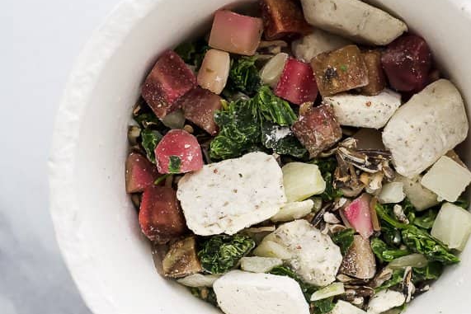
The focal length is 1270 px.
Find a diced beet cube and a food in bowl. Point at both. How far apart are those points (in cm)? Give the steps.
Diced beet cube: at (167, 83), depth: about 38.1 cm
Food in bowl: at (301, 165), depth: about 39.4 cm
Gap across the image: about 4.7 cm
Depth gap = 39.4 - 38.1 = 1.3 cm
Straight-line distance = sqrt(gap across the image^2 + depth gap^2) = sqrt(4.7^2 + 1.3^2) = 4.9 cm
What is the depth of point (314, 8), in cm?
38.3
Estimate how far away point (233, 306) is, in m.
0.392
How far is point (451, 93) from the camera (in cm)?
38.9
